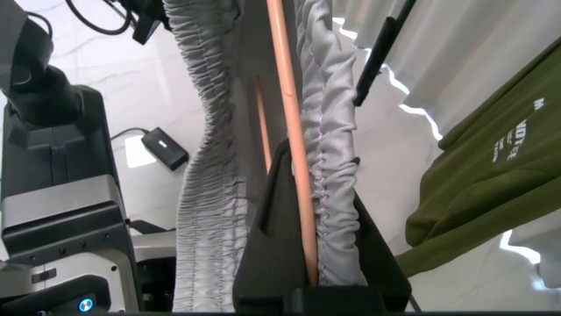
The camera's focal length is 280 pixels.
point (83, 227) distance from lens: 16.7in
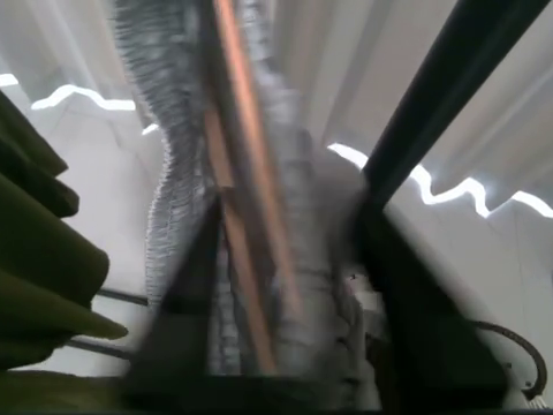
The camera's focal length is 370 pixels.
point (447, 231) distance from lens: 50.6in
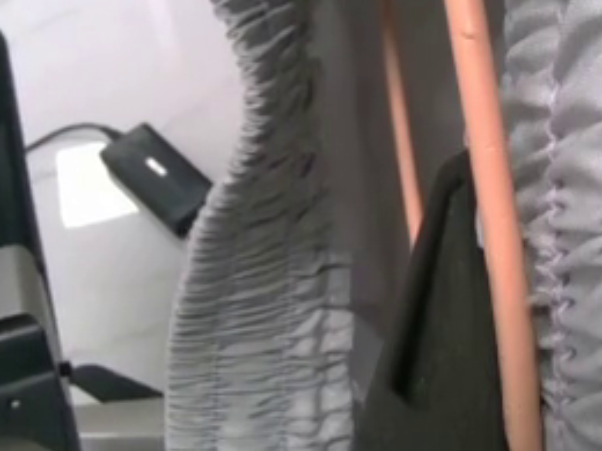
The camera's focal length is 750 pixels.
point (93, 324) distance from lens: 47.5in
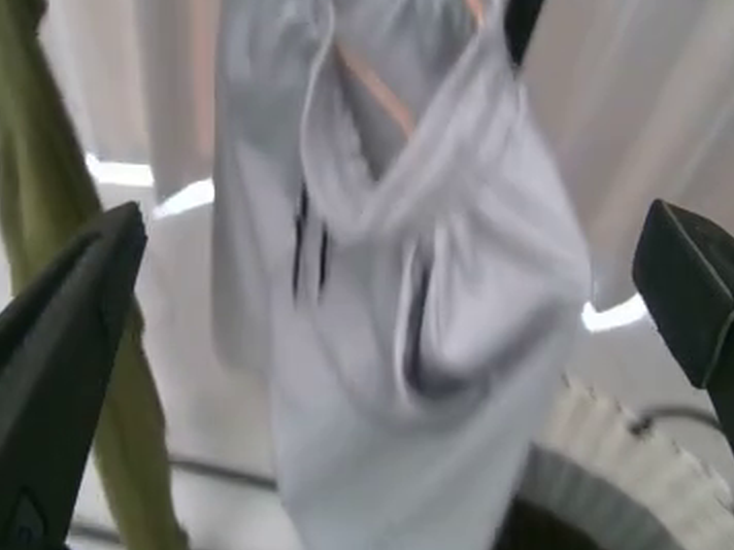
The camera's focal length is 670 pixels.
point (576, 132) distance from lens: 48.8in
